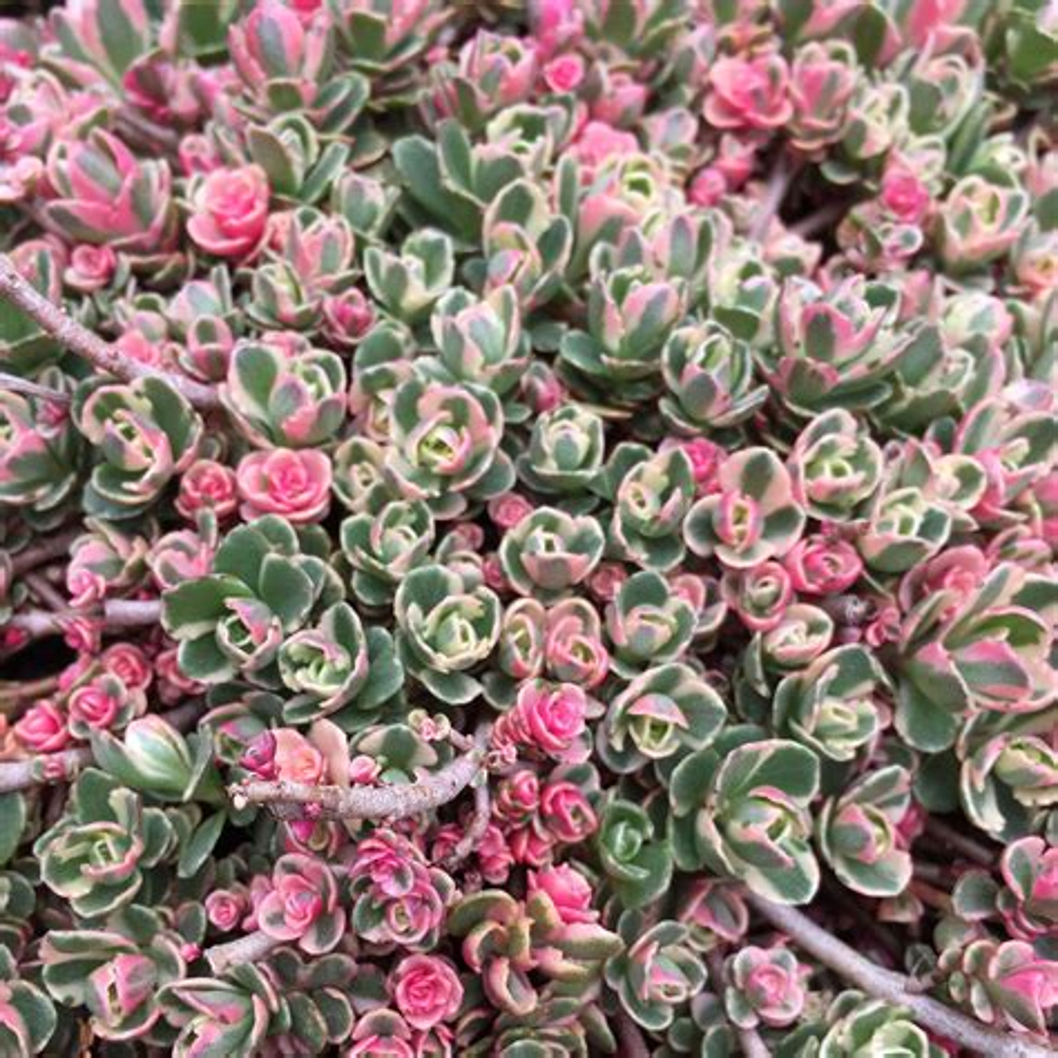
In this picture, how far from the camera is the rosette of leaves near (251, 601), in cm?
29.2 centimeters.
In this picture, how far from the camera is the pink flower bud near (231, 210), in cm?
33.1 centimeters.
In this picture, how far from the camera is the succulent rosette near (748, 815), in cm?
29.2 centimeters.
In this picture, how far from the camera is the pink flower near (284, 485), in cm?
30.6 centimeters.
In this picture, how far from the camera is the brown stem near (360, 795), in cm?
25.2 centimeters.
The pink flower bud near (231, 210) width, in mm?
14 millimeters.
